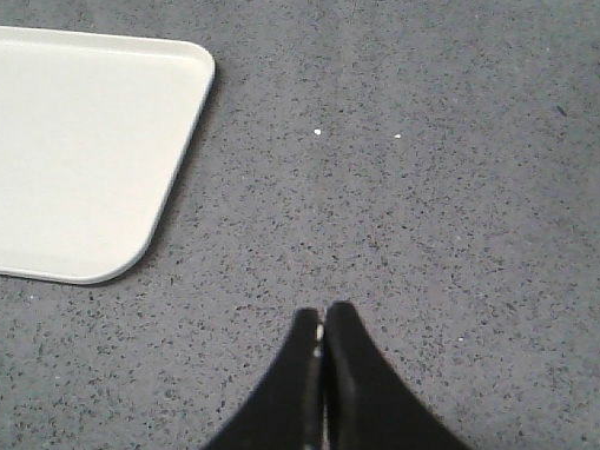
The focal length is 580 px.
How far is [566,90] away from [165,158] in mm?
297

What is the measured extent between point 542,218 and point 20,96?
38.3 centimetres

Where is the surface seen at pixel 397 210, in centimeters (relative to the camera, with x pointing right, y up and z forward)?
(6.2, 0.9, 36.7)

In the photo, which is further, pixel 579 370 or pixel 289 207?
pixel 289 207

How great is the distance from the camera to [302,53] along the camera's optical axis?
46.1cm

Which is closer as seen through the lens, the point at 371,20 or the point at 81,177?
the point at 81,177

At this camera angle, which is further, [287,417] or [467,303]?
[467,303]

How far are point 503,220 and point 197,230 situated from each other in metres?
0.19

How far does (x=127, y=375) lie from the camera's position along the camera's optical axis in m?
0.31

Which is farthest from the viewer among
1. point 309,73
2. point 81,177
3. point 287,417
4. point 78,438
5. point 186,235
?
point 309,73

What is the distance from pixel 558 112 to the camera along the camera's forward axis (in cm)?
41.1

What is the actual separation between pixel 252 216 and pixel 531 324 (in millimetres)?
175

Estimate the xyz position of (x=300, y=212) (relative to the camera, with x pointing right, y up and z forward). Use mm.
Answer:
(0, 8, 370)

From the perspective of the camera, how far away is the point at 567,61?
44.2cm

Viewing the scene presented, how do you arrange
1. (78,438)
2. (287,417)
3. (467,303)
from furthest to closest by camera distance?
(467,303), (78,438), (287,417)

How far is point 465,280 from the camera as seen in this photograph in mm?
336

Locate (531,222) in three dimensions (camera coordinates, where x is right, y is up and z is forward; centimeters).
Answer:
(14.4, 0.2, 35.8)

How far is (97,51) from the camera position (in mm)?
471

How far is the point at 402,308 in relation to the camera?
32.8 cm

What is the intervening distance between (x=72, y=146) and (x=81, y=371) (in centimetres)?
16.7

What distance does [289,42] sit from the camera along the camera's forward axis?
0.47 meters

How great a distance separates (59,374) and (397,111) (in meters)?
0.27

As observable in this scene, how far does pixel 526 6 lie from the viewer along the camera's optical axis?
0.49 m
